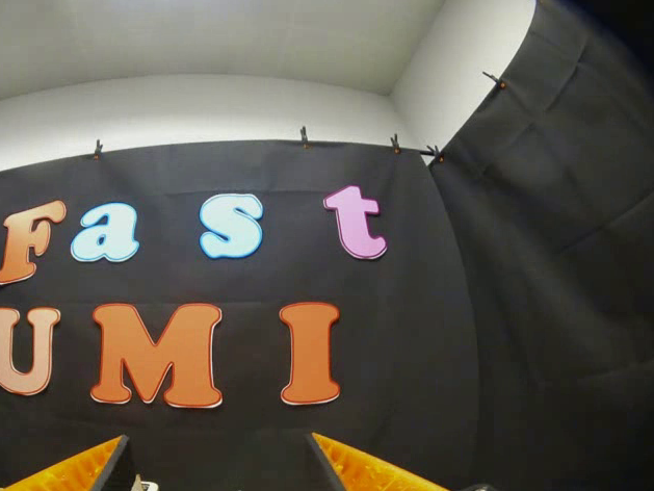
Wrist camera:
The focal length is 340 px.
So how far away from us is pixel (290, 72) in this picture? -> 230.7 cm.
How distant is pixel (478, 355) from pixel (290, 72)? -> 241.5 cm.
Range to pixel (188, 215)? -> 94.8 cm.
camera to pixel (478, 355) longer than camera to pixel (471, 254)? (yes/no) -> No.
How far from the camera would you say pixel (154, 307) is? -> 77.4 cm.
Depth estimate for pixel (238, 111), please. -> 199.5 cm.
